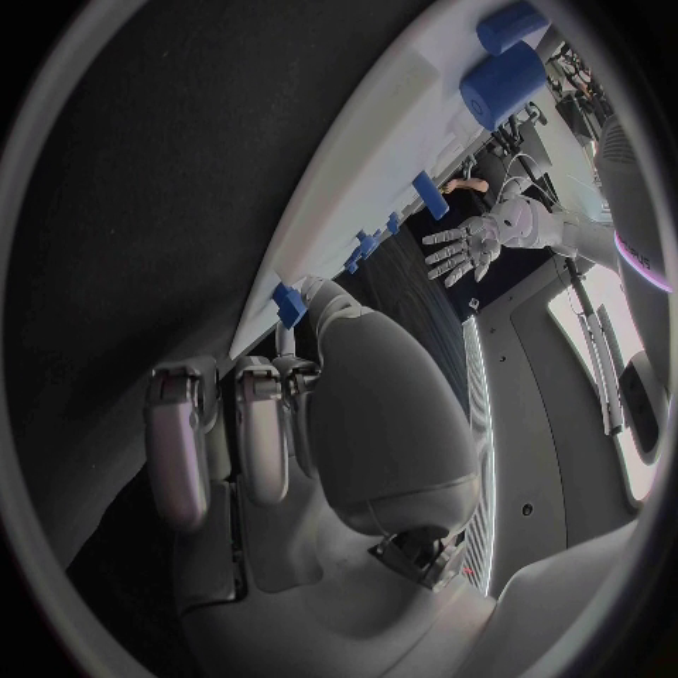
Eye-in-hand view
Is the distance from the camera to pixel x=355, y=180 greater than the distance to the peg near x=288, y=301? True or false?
False
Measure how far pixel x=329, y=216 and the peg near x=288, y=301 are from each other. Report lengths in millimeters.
65 mm
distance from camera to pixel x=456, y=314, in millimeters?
2658 mm
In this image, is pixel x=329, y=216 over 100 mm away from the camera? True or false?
False
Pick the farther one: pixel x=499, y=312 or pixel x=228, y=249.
Pixel x=499, y=312
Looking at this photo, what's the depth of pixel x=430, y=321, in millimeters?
1806 mm
